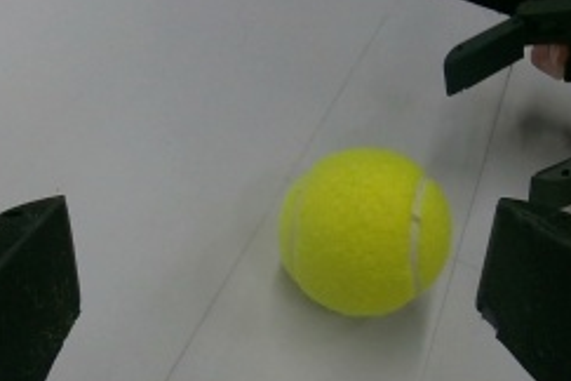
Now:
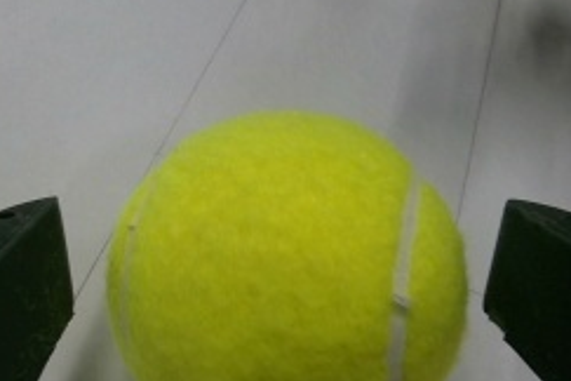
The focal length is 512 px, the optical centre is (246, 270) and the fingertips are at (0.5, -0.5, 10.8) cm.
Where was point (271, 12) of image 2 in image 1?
[351, 106]
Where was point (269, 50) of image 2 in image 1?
[350, 127]
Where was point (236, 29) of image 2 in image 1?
[330, 115]
